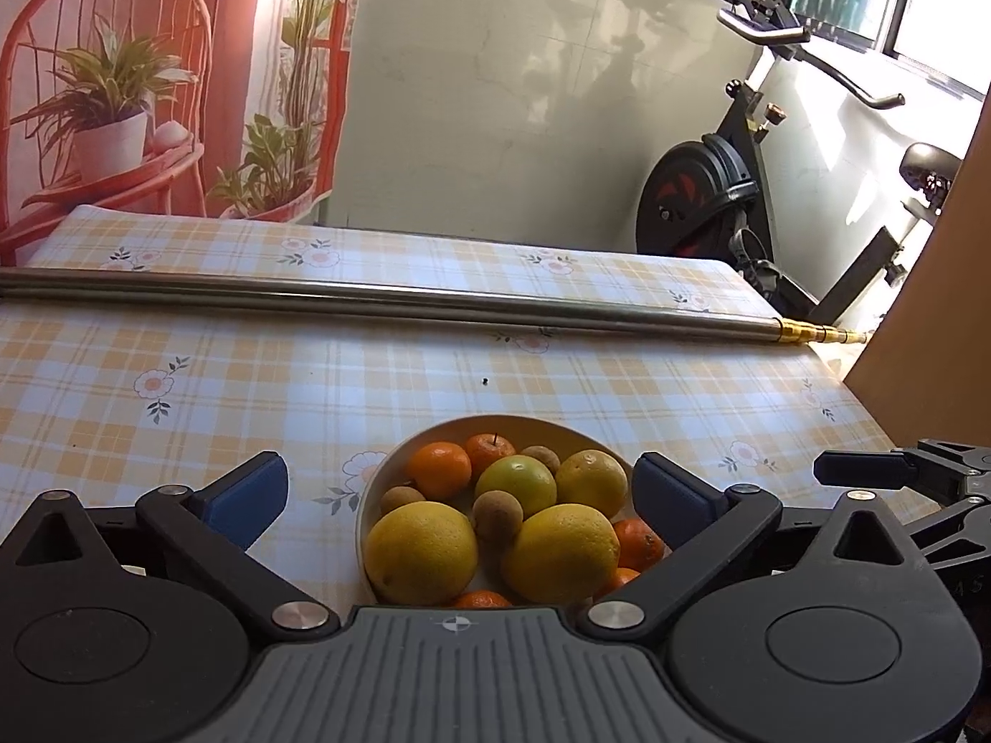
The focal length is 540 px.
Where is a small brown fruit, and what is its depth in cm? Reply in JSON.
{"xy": [497, 514], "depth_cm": 26.5}
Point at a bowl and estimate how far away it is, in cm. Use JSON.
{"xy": [521, 429], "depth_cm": 36.2}
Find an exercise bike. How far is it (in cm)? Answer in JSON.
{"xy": [704, 193], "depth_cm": 129.7}
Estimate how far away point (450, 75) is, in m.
1.38
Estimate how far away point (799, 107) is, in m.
1.24
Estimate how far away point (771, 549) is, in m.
0.08
